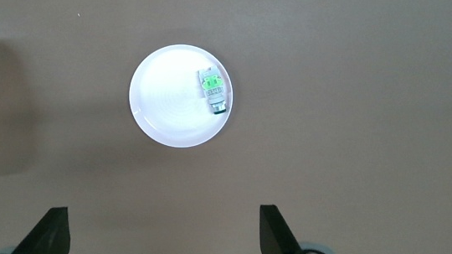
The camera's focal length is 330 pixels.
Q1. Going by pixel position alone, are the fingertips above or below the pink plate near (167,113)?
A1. below

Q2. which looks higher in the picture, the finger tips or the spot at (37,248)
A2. the finger tips

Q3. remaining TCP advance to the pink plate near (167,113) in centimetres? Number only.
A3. 42.7

